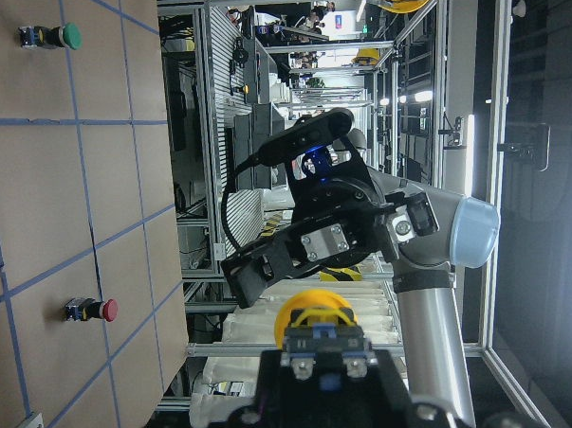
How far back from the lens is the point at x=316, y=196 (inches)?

Close to 13.6 in.

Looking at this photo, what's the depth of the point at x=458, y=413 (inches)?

It's roughly 19.7 in from the lens.

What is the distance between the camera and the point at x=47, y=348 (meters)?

Roughly 0.707 m.

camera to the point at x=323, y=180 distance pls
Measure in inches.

It's about 14.1 in away.

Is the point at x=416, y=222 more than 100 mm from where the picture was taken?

Yes

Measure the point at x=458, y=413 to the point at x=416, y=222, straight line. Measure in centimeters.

About 32.3 cm, straight-line.

